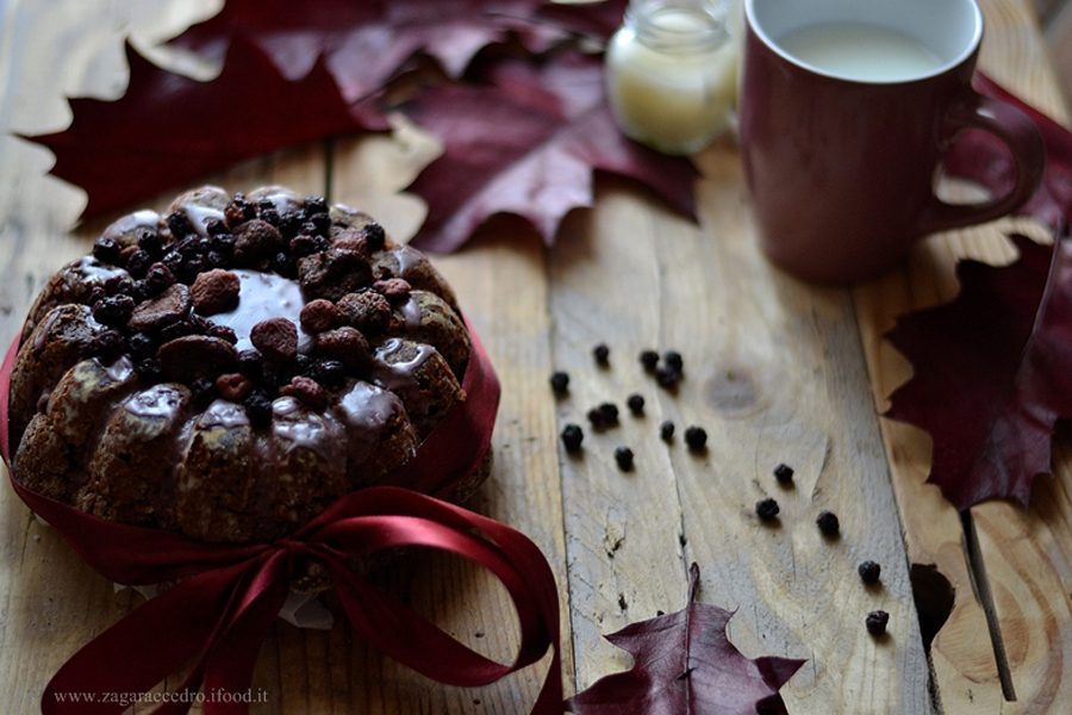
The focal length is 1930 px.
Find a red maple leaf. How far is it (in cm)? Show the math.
Position in the image: (193, 126)
Edge pixels: (25, 137), (368, 105)
Apparent size = √((368 − 25)² + (137 − 105)²) = 344 px
Real size ≈ 15.7 cm
Depth = focal length × real size ÷ apparent size = 1930 × 15.7 ÷ 344 = 88.1 cm
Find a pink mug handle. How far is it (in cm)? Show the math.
Position in the image: (1021, 157)
Edge pixels: (958, 228), (1017, 109)
Apparent size = √((1017 − 958)² + (228 − 109)²) = 133 px
Real size ≈ 5.5 cm
Depth = focal length × real size ÷ apparent size = 1930 × 5.5 ÷ 133 = 79.8 cm
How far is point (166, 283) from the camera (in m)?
0.741
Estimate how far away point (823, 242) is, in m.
0.846
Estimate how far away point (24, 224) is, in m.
0.860
